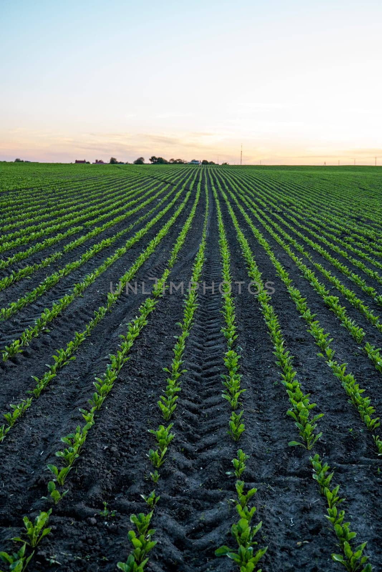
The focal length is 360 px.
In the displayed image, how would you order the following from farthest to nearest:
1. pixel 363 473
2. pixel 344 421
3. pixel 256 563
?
pixel 344 421 → pixel 363 473 → pixel 256 563

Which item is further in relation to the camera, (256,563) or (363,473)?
(363,473)

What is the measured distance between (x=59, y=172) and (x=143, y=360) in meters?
46.4

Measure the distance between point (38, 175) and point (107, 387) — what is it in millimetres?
40261

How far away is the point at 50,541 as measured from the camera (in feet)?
10.7

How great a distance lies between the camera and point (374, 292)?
10234mm

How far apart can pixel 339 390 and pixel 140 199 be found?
956 inches

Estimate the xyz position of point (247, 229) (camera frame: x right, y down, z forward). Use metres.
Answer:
(2.99, -3.00, 19.39)

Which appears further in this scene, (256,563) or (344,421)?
(344,421)

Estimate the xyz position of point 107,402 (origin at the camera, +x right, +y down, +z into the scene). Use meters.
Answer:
(-1.20, 1.68, 5.23)

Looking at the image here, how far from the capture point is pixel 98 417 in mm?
4922

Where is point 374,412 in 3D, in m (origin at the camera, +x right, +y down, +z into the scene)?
(2.62, 1.81, 5.20)

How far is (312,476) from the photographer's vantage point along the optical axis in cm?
400

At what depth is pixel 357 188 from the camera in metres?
42.1

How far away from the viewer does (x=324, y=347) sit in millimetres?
6902

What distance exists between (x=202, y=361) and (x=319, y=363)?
209 cm

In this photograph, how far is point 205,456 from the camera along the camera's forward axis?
4410mm

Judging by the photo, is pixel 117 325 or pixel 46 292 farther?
pixel 46 292

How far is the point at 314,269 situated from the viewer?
12.6 meters

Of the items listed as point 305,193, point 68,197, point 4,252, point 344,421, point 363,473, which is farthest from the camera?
point 305,193

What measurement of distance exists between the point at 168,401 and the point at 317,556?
2.51m

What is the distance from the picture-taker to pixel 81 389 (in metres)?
5.60

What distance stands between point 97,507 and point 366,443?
10.6ft
